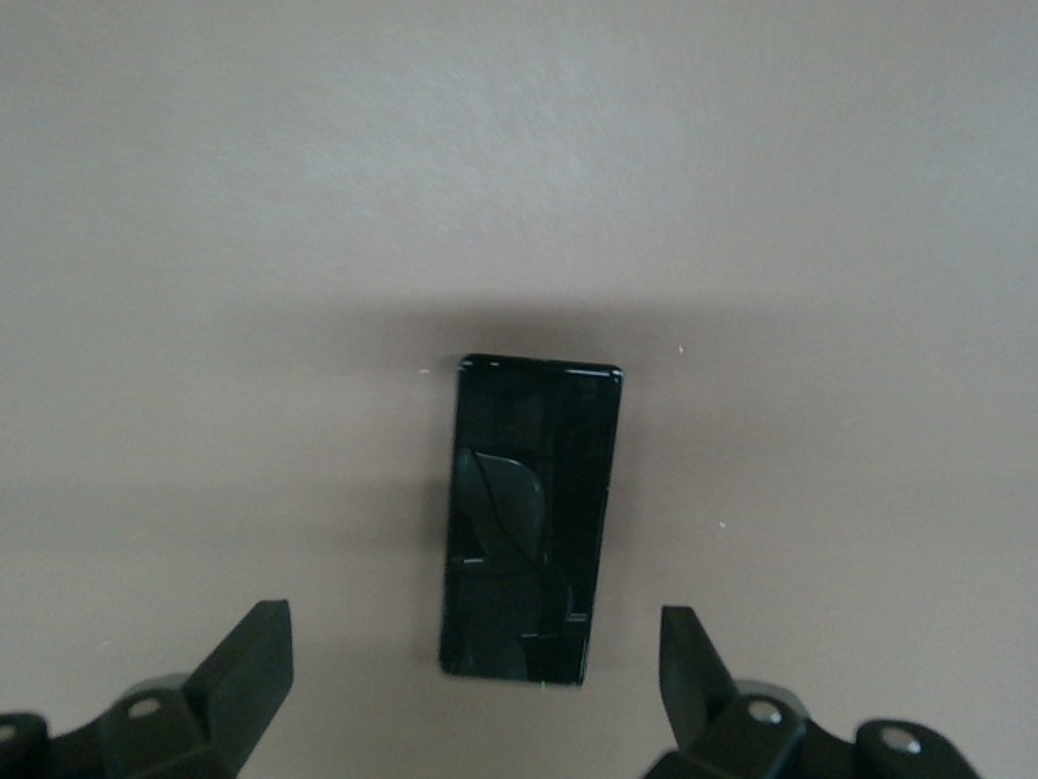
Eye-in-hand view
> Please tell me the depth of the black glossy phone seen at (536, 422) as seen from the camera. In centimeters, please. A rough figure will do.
27 cm.
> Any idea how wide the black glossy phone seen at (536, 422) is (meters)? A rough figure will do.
0.07 m.
